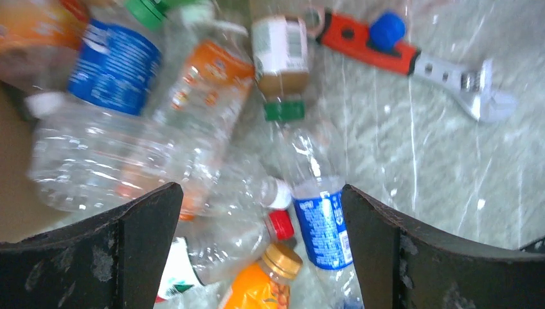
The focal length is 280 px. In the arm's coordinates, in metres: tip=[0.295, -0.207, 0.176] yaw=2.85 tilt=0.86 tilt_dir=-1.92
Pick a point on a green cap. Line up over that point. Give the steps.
Green cap: at (286, 111)
Spot straight below the gripper: (257, 168)
Error right in the image ≈ 0.026 m
Error up in the image ≈ 0.057 m
Image right, in the arm's axes = (cos(yaw), sin(yaw)) = (cos(2.85), sin(2.85)) = (-0.958, 0.287)
Image up, in the arm's axes = (-sin(yaw), cos(yaw)) = (-0.287, -0.958)
Move = error right × image right + error up × image up = 0.026 × (-0.958, 0.287) + 0.057 × (-0.287, -0.958) = (-0.041, -0.047) m
Target = tip + move = (0.295, -0.207) + (-0.041, -0.047) = (0.254, -0.254) m
Length of the move = √((-0.041)² + (-0.047)²) = 0.062 m
Already lined up (within 0.02 m)? 0.062 ≥ 0.02, so no
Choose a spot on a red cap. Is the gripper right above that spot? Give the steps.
Red cap: at (279, 217)
Spot straight below the gripper: (257, 168)
Error right in the image ≈ 0.022 m
Error up in the image ≈ -0.049 m
Image right, in the arm's axes = (cos(yaw), sin(yaw)) = (cos(2.85), sin(2.85)) = (-0.958, 0.287)
Image up, in the arm's axes = (-sin(yaw), cos(yaw)) = (-0.287, -0.958)
Move = error right × image right + error up × image up = 0.022 × (-0.958, 0.287) + (-0.049) × (-0.287, -0.958) = (-0.007, 0.053) m
Target = tip + move = (0.295, -0.207) + (-0.007, 0.053) = (0.288, -0.154) m
Length of the move = √((-0.007)² + 0.053²) = 0.053 m
Lined up (within 0.02 m)? 0.053 ≥ 0.02, so no
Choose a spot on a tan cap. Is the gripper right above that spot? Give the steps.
Tan cap: at (281, 257)
Spot straight below the gripper: (257, 168)
Error right in the image ≈ 0.023 m
Error up in the image ≈ -0.085 m
Image right, in the arm's axes = (cos(yaw), sin(yaw)) = (cos(2.85), sin(2.85)) = (-0.958, 0.287)
Image up, in the arm's axes = (-sin(yaw), cos(yaw)) = (-0.287, -0.958)
Move = error right × image right + error up × image up = 0.023 × (-0.958, 0.287) + (-0.085) × (-0.287, -0.958) = (0.002, 0.088) m
Target = tip + move = (0.295, -0.207) + (0.002, 0.088) = (0.297, -0.119) m
Length of the move = √(0.002² + 0.088²) = 0.088 m
Lined up (within 0.02 m)? 0.088 ≥ 0.02, so no
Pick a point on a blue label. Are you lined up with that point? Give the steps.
Blue label: at (114, 73)
Spot straight below the gripper: (257, 168)
Error right in the image ≈ -0.121 m
Error up in the image ≈ 0.083 m
Image right, in the arm's axes = (cos(yaw), sin(yaw)) = (cos(2.85), sin(2.85)) = (-0.958, 0.287)
Image up, in the arm's axes = (-sin(yaw), cos(yaw)) = (-0.287, -0.958)
Move = error right × image right + error up × image up = -0.121 × (-0.958, 0.287) + 0.083 × (-0.287, -0.958) = (0.092, -0.114) m
Target = tip + move = (0.295, -0.207) + (0.092, -0.114) = (0.387, -0.321) m
Length of the move = √(0.092² + (-0.114)²) = 0.146 m
Lined up (within 0.02 m)? 0.146 ≥ 0.02, so no
